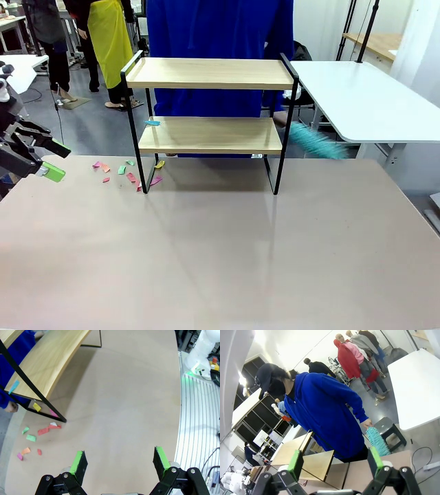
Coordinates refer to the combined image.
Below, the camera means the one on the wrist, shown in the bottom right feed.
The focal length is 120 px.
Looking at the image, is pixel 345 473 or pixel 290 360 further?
pixel 290 360

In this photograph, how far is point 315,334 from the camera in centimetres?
485.2

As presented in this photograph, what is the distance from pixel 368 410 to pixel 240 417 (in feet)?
19.84

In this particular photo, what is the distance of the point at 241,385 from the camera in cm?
510.5

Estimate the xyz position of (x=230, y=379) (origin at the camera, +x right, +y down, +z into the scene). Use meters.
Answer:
(-2.597, -0.942, 2.395)

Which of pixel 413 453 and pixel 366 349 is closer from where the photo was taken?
pixel 413 453

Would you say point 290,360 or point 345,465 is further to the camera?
point 290,360

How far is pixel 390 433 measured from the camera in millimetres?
1319

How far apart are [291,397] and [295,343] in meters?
5.45

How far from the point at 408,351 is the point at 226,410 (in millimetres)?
5705

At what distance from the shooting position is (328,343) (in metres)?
5.08

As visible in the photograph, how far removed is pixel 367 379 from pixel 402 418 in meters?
1.81

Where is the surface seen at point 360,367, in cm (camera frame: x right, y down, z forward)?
(59.9, -96.9, 230.7)

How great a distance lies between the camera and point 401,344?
2.30m

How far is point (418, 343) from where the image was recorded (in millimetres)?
1482

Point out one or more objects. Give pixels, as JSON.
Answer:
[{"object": "duster", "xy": [377, 442]}]

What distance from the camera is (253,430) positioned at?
5689 mm

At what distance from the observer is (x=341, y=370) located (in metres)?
4.99
